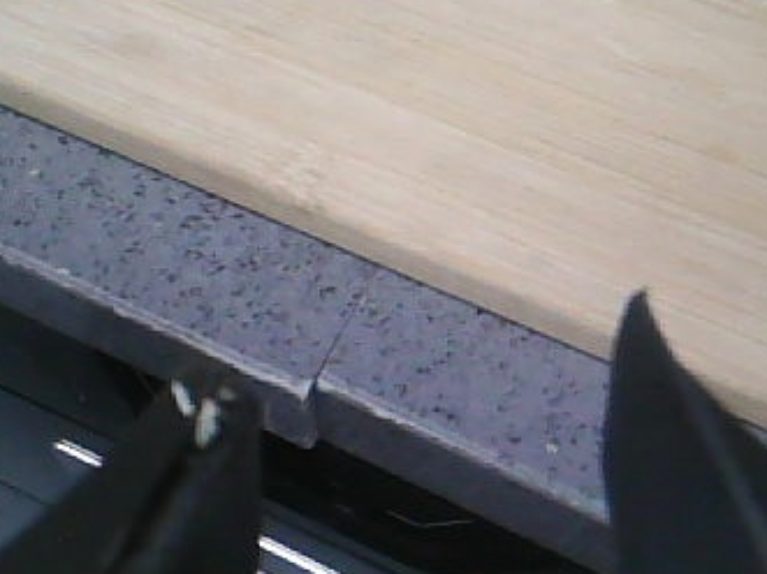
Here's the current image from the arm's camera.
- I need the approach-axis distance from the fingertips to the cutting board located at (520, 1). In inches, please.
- 9.5 inches
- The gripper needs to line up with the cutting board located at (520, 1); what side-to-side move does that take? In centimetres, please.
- right by 3.1 centimetres
